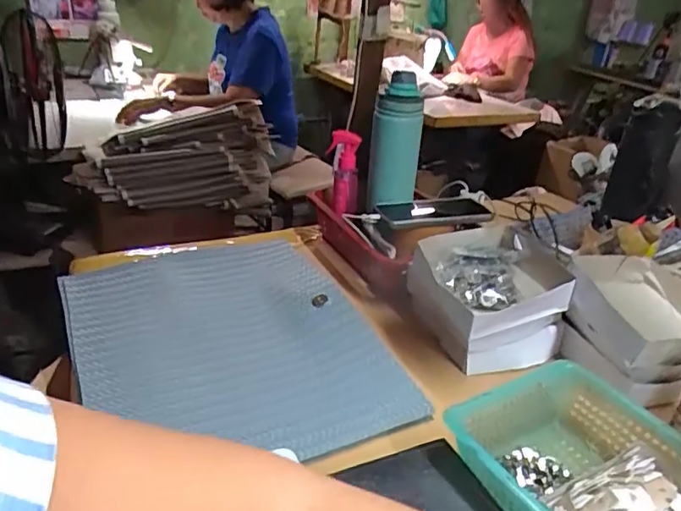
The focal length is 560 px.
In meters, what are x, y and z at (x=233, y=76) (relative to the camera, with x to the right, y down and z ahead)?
(-0.313, -0.522, 1.621)

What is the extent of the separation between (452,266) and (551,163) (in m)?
1.634

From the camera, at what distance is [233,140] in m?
1.255

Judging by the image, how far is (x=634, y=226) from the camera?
72.6 cm

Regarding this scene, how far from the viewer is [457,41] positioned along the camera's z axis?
2591 mm

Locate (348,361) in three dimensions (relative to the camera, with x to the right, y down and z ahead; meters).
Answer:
(0.009, 0.115, 0.601)

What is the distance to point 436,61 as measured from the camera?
7.347 ft

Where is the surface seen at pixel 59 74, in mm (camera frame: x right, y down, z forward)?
(-716, -462, 1416)

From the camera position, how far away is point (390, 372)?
58.5 centimetres

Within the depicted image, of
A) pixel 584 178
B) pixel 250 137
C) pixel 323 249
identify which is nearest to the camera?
pixel 323 249

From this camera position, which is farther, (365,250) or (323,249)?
(323,249)

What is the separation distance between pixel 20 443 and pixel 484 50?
2.456m

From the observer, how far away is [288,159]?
1818mm

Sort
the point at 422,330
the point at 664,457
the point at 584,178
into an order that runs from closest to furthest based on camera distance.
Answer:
the point at 664,457
the point at 422,330
the point at 584,178

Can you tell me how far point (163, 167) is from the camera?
1193 millimetres

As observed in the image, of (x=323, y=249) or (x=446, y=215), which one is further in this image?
(x=323, y=249)

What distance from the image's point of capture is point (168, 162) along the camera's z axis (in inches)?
46.60

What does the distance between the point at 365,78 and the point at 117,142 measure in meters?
0.624

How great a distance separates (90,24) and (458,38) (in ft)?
5.257

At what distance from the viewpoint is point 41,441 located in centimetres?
18.3

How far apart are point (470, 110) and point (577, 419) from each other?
180.0 centimetres

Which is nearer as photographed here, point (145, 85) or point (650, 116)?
point (650, 116)

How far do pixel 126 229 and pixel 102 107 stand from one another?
1.857 feet
